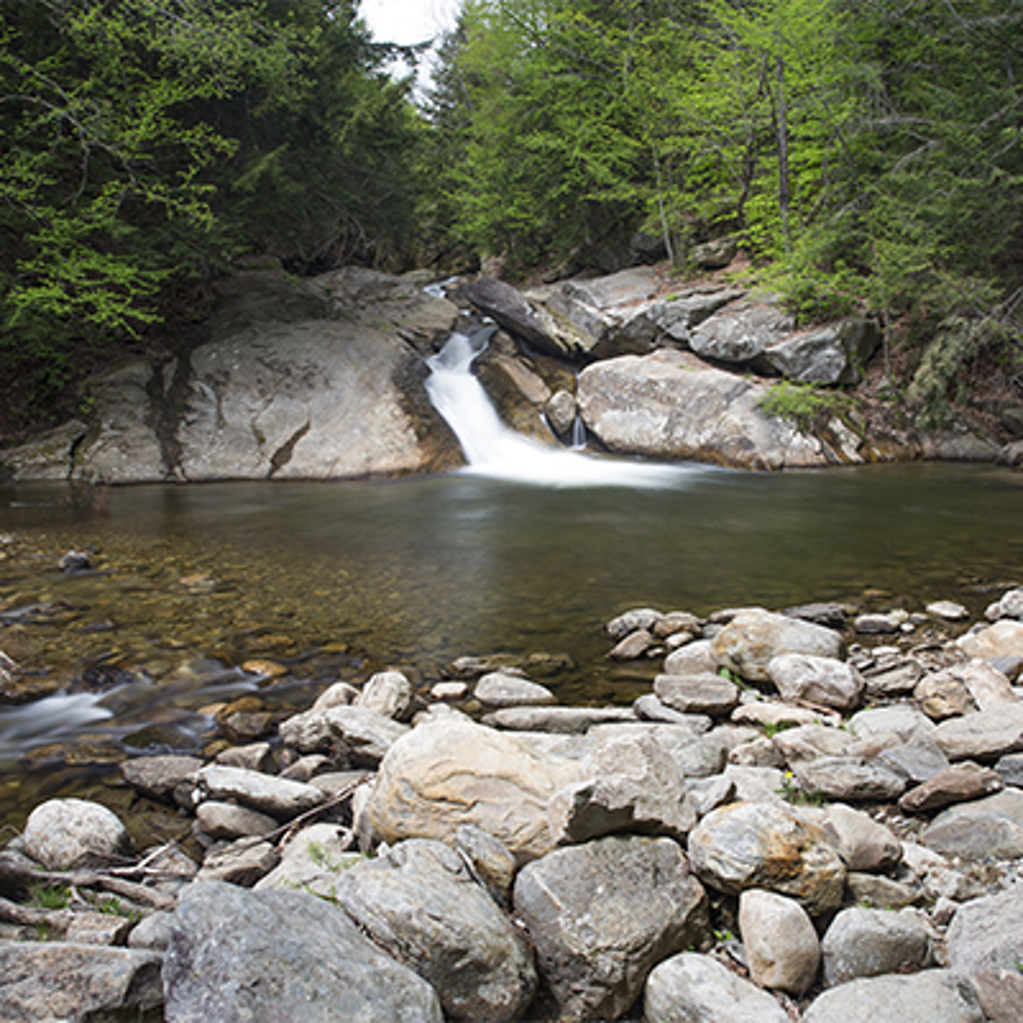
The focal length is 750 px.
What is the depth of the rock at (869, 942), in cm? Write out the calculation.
Edges: (822, 953), (928, 930)
Real size ≈ 31.1 cm
Size in the image = √((928 - 822)² + (953 - 930)²) = 108 px
Distance from the camera = focal length × real size / size in the image = 750 × 31.1 / 108 = 216.0 cm
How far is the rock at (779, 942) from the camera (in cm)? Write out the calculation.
Edges: (775, 893), (775, 990)
Real size ≈ 28.0 cm
Size in the image = 990 - 893 = 97 px
Distance from the camera = focal length × real size / size in the image = 750 × 28.0 / 97 = 216.5 cm
